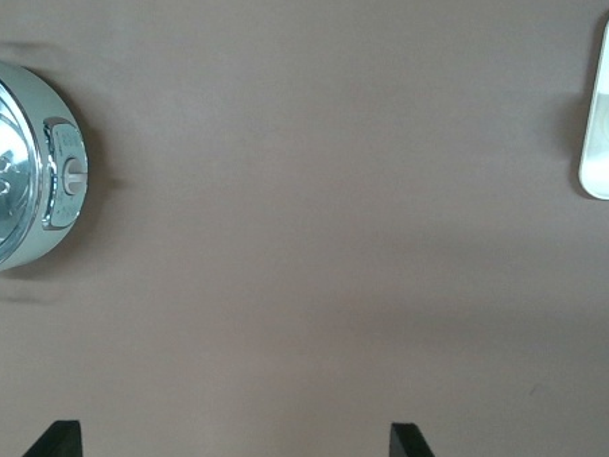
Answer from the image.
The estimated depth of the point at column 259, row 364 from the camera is 67.4 cm.
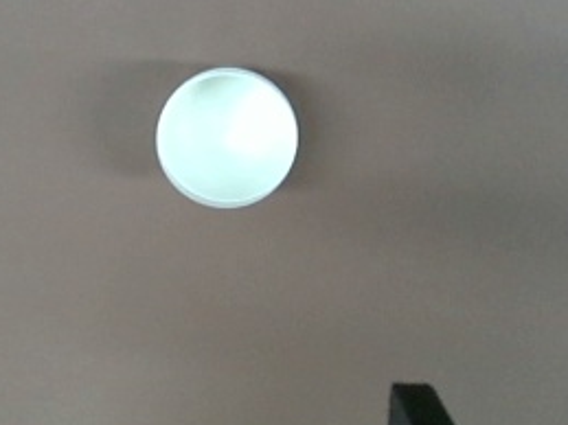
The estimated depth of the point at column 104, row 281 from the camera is 57.9 cm.
